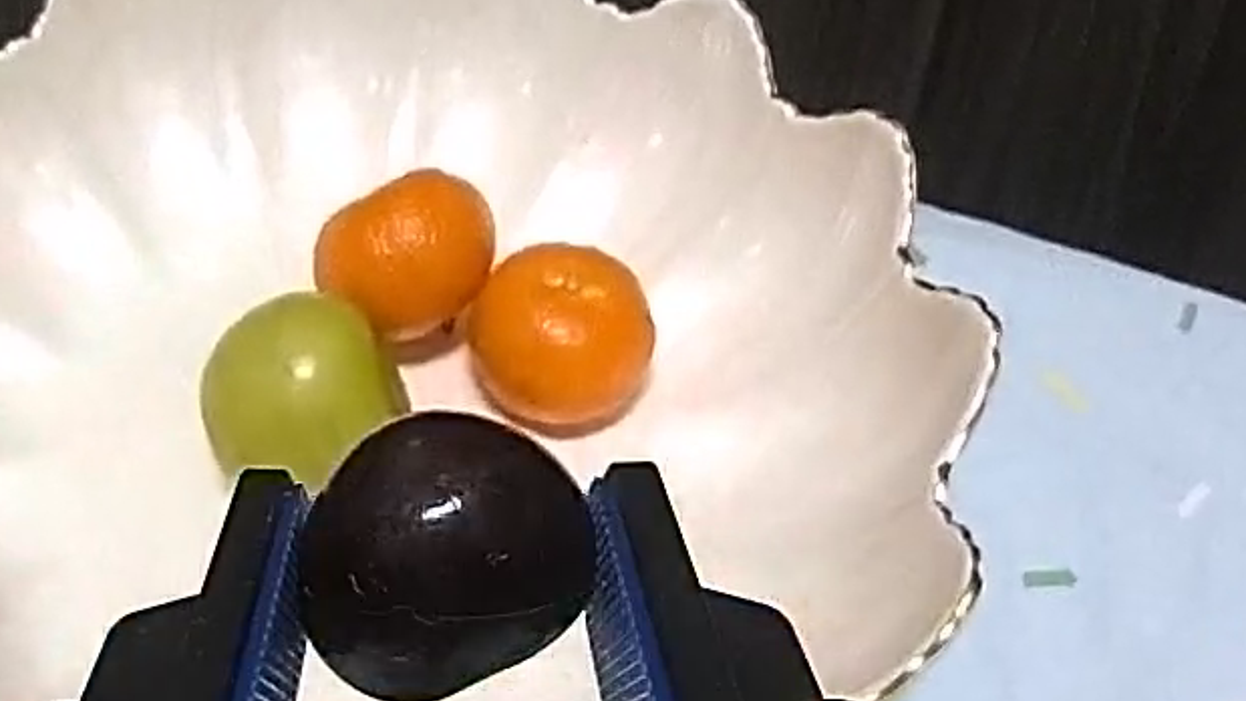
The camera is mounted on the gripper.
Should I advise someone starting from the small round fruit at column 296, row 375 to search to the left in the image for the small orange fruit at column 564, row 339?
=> no
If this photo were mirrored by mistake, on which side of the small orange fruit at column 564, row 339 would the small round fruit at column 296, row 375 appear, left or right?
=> right
